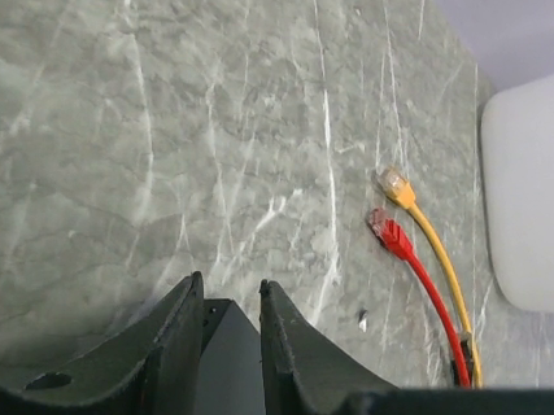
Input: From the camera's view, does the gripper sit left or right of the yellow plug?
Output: left
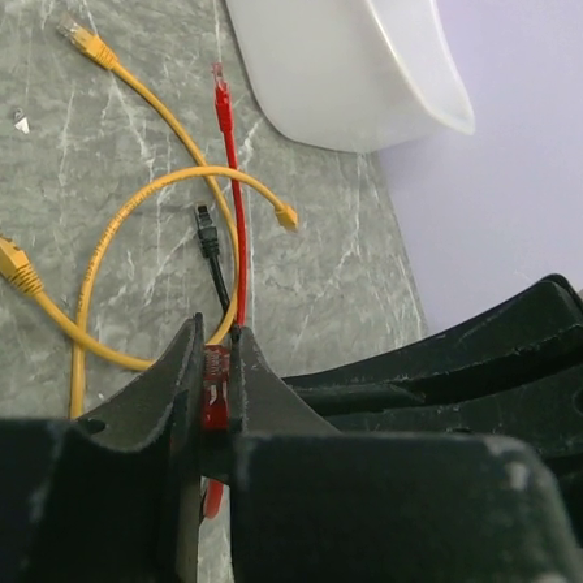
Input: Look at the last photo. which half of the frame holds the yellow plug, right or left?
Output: left
